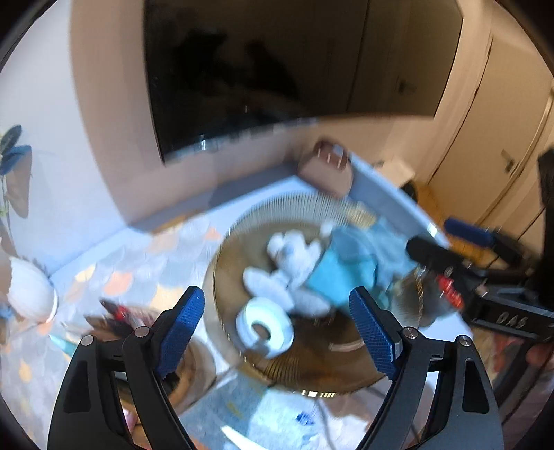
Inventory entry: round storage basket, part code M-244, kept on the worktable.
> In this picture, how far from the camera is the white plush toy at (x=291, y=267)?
That's 26.9 centimetres.
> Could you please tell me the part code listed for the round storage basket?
The part code listed for the round storage basket is M-244.
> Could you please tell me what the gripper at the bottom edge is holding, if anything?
Nothing
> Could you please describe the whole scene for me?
A round container sits on a table with a patterned surface, holding a few pale and blue-green items, including a soft white toy. Black gripper jaws reach in from the bottom edge, and another black mechanical arm is visible on the right. A large dark panel stands against the light background.
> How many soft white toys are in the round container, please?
One
